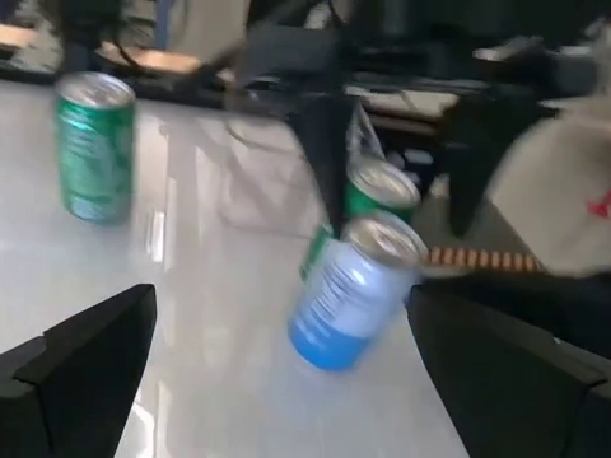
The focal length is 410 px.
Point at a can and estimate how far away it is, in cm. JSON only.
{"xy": [97, 99], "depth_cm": 32.5}
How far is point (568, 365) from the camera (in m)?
0.064
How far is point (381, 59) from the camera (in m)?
0.195
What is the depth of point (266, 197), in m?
0.477
